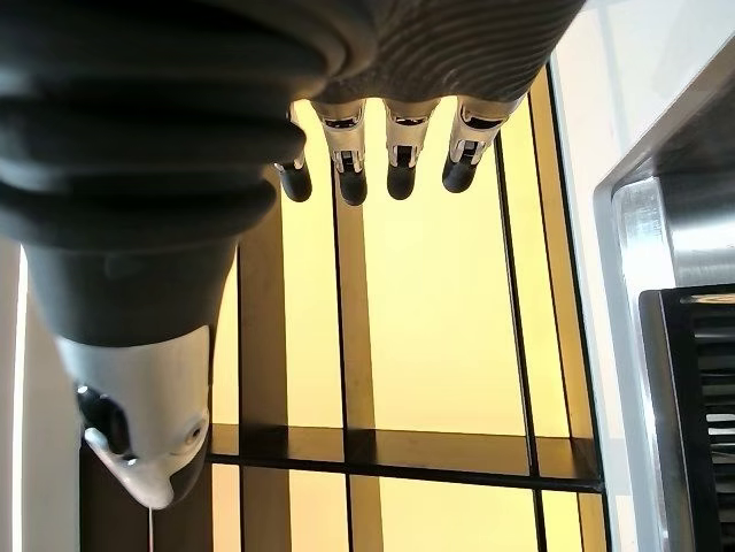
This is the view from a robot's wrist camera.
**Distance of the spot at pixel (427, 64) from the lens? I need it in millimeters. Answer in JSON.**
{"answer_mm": 73}

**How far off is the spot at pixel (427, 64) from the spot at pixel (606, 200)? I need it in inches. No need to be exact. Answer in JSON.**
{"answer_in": 11}

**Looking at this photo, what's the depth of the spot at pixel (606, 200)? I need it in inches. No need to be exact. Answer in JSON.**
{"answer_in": 11}

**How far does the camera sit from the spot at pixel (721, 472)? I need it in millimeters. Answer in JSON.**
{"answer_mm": 233}

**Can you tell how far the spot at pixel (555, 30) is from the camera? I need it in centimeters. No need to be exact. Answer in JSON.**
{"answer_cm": 7}

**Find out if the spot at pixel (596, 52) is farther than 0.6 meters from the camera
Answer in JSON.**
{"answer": false}

